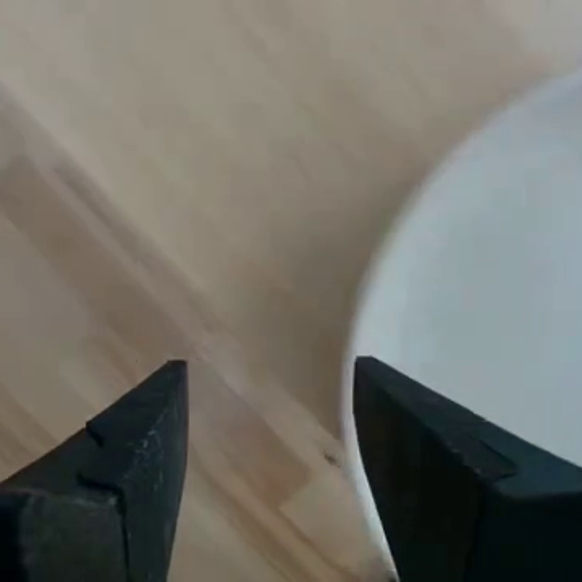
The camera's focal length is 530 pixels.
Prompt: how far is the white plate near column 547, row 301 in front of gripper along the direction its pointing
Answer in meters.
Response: 0.079

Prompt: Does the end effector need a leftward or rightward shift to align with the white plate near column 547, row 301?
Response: right

